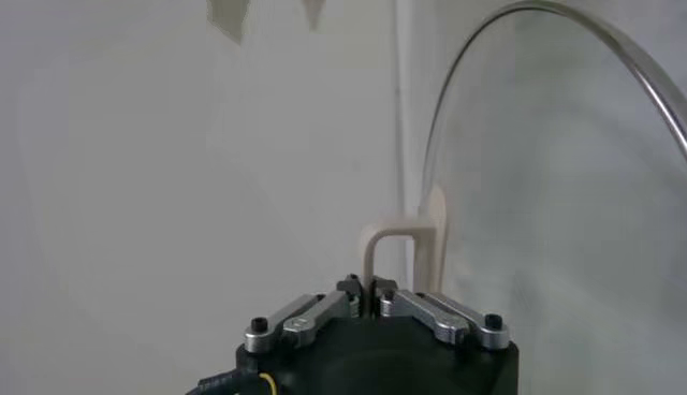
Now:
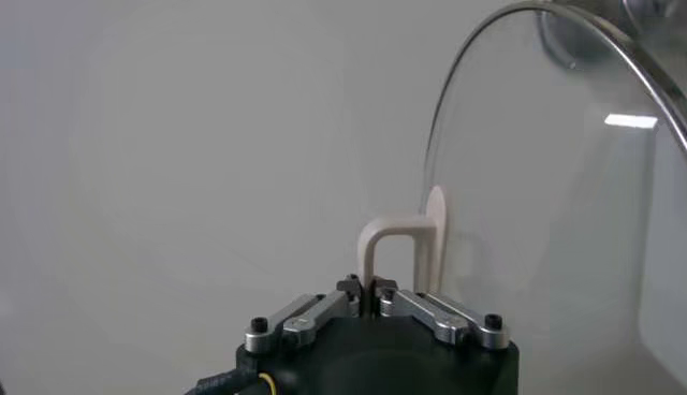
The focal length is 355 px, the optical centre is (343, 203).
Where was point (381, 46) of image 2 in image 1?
[127, 34]
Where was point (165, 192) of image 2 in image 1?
out of view
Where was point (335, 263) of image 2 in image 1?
[84, 289]
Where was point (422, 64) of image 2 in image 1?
[173, 59]
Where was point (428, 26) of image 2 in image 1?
[178, 19]
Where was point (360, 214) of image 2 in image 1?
[112, 226]
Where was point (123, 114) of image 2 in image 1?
out of view
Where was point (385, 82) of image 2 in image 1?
[134, 74]
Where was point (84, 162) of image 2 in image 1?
out of view
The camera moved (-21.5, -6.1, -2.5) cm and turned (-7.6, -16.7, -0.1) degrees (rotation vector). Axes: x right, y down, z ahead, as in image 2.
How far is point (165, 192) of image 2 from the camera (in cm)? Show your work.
In image 1: out of view, so can't triangulate
Depth by eye ≈ 68.4 cm
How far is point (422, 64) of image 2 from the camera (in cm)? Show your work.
In image 1: (173, 59)
Lens distortion: small
Without the rotation = (173, 59) rotated by (7.6, 16.7, 0.1) degrees = (281, 17)
Shift in x = 281 - 422 = -141 px
Pixels from centre = 281 - 343 = -62 px
Depth = (focal length * move right - pixels from centre * move ahead) / shift = (355 * (-21.5) - (-62) * (-2.5)) / (-141) = (-7632.5 - 155) / (-141) = -7787.5 / (-141) = 55.2 cm
